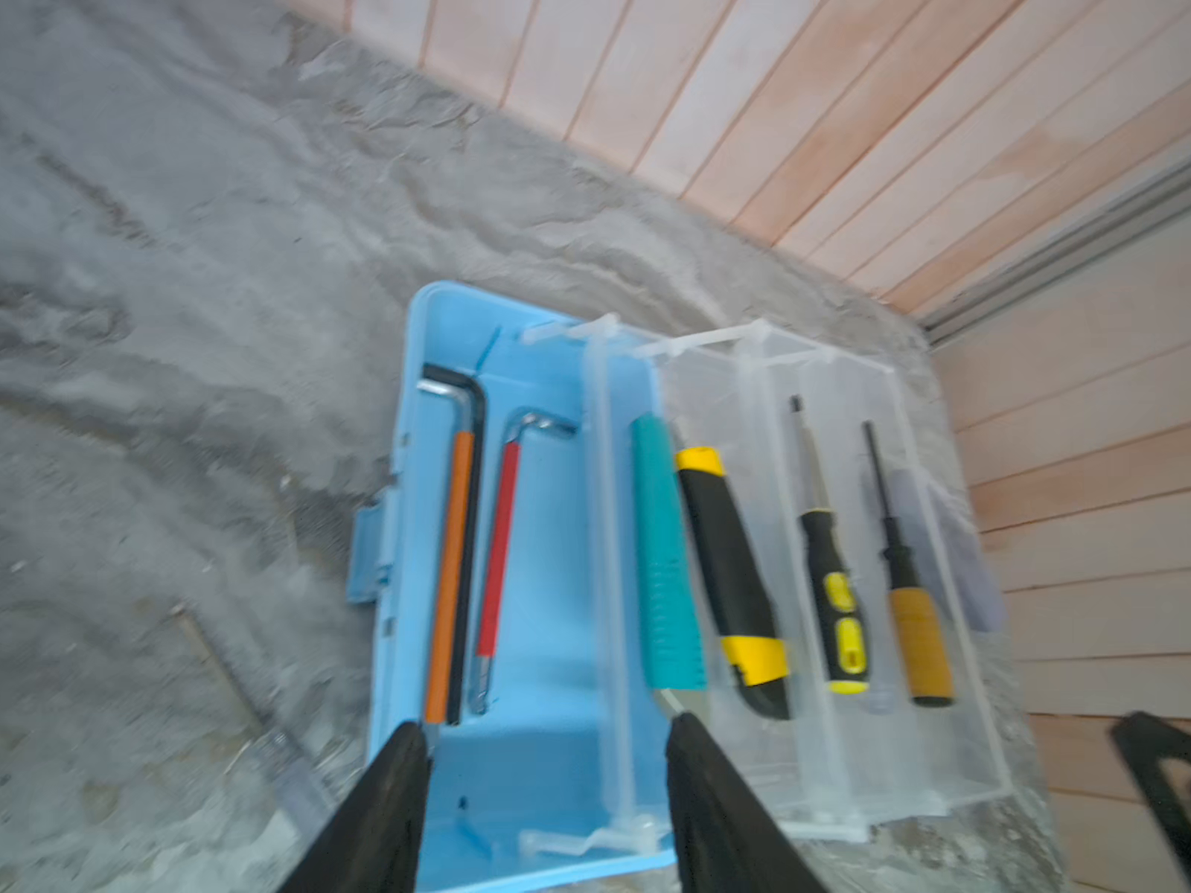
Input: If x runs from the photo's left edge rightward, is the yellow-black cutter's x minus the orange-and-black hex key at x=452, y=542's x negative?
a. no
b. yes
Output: a. no
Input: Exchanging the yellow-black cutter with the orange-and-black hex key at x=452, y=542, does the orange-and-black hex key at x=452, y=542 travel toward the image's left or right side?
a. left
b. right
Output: b. right
